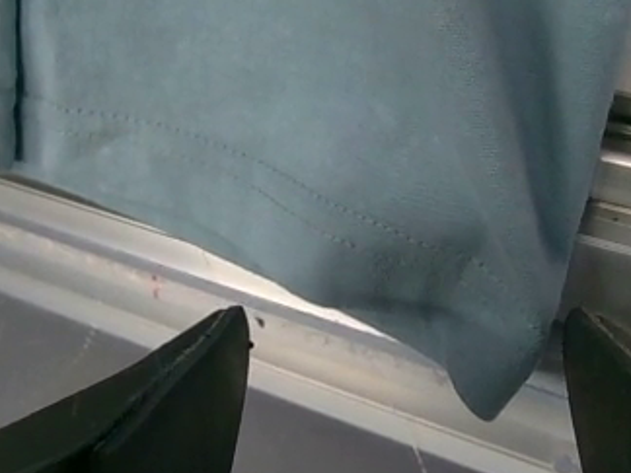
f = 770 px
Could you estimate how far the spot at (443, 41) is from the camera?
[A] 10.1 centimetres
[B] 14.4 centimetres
[B] 14.4 centimetres

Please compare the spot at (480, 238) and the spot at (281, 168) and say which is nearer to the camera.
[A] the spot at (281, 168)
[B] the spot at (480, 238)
[B] the spot at (480, 238)

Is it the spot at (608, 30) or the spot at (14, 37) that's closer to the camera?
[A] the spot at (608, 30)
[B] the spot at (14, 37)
[A] the spot at (608, 30)

